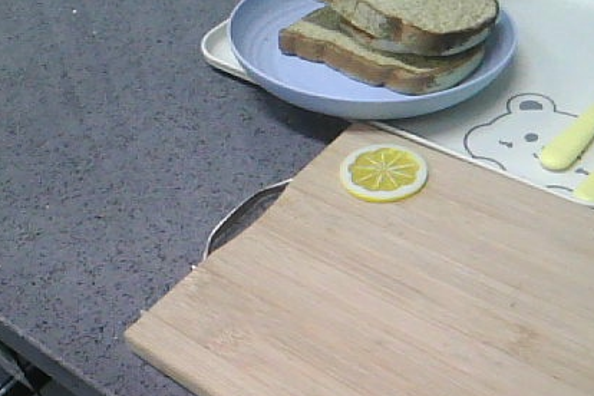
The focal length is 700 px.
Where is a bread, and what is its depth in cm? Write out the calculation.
Pixel: (316, 39)
Endpoints: (283, 29), (466, 75)
Apparent size = √((466 - 283)² + (75 - 29)²) = 189 px
Actual size ≈ 14.9 cm
Depth = focal length · actual size / apparent size = 700 · 14.9 / 189 = 55.2 cm
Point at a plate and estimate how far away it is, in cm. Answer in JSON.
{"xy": [368, 101], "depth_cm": 48.1}
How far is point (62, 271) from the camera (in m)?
0.462
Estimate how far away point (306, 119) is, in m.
0.546
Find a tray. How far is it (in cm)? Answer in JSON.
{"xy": [581, 32], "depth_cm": 58.7}
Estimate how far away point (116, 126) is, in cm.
56.0
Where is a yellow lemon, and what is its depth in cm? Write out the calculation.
Pixel: (378, 172)
Endpoints: (340, 172), (426, 172)
Apparent size = 426 - 340 = 86 px
Actual size ≈ 5.6 cm
Depth = focal length · actual size / apparent size = 700 · 5.6 / 86 = 45.6 cm
